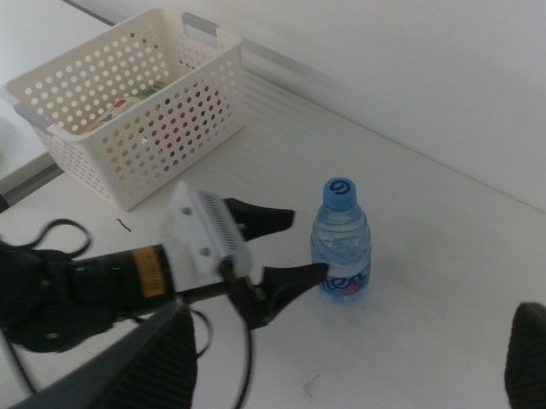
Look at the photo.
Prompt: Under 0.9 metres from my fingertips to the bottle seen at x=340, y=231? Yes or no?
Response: Yes

